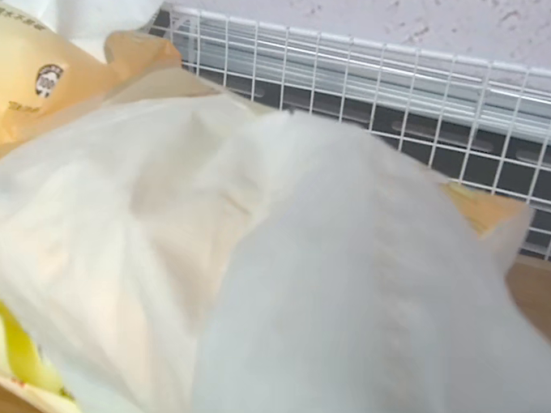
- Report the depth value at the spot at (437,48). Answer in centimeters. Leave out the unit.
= 42.0
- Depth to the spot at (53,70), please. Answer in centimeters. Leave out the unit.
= 17.6
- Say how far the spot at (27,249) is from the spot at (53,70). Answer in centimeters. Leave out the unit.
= 8.7
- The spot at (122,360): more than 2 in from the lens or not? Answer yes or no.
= Yes.
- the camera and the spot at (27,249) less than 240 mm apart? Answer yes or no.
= Yes.
